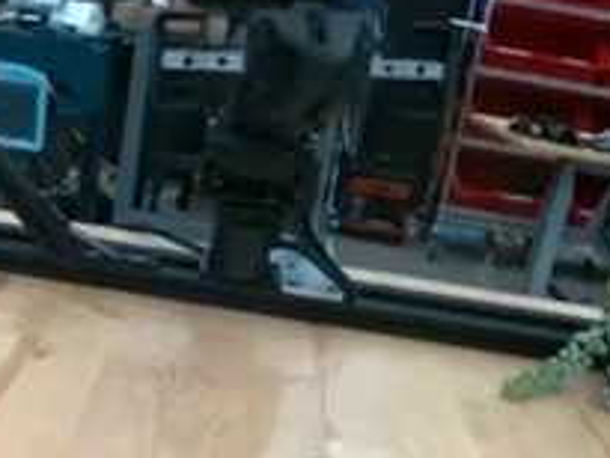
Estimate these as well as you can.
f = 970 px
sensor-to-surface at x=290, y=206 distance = 0.756 m
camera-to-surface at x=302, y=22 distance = 0.582 m
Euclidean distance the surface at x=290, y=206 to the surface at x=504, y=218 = 3.213 m
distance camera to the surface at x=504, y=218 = 3.875 m
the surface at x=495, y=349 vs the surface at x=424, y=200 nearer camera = the surface at x=495, y=349
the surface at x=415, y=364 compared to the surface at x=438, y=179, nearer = the surface at x=415, y=364
